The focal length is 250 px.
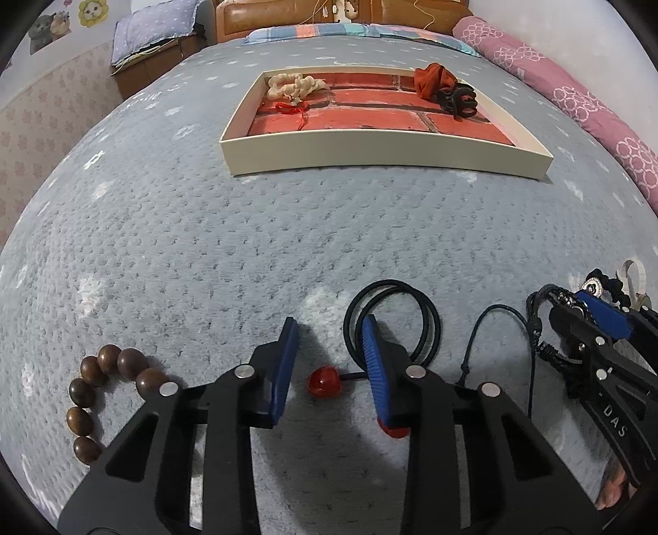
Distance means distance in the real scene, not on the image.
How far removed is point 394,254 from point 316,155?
0.100 m

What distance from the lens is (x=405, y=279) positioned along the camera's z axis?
0.455ft

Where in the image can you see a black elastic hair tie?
[395,313]

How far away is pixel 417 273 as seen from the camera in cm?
14.1

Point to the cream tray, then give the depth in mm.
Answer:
(383, 159), 191 mm

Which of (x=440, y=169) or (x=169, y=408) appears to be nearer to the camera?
(x=169, y=408)

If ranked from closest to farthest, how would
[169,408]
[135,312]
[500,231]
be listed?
[169,408], [135,312], [500,231]

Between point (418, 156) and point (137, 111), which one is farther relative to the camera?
point (137, 111)

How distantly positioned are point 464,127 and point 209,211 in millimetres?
297

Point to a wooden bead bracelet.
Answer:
(103, 387)

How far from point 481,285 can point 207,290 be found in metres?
0.164

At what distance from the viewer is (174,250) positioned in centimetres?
15.1

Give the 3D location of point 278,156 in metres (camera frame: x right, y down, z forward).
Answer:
(-0.040, -0.083, 0.184)

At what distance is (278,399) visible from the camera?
69 millimetres

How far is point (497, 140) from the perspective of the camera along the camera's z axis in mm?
241

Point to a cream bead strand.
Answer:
[294,84]

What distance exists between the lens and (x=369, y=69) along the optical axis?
0.303 m

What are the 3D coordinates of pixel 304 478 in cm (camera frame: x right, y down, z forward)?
(-1.1, 9.6, 8.3)

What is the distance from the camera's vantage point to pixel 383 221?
163 mm

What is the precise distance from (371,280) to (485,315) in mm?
71

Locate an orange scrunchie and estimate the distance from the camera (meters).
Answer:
[432, 80], 0.261 meters

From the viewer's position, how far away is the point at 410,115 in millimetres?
257
